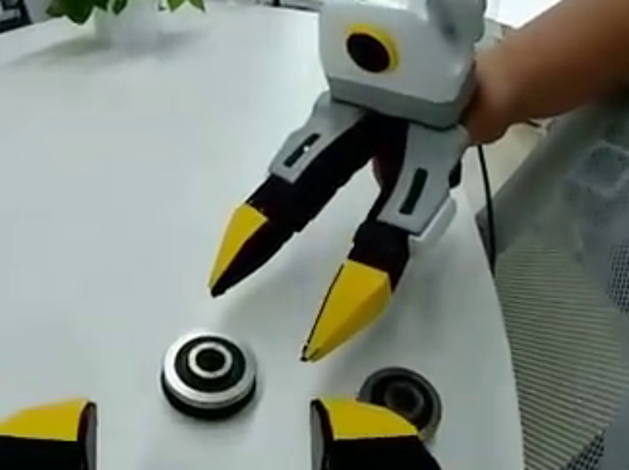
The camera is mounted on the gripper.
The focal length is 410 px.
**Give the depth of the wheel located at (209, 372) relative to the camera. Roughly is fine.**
Approx. 17 cm

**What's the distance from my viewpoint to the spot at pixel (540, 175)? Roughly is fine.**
Approx. 33 cm

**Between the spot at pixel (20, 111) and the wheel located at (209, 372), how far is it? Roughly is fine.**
Approx. 44 cm

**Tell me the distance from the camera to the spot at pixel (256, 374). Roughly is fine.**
Approx. 18 cm

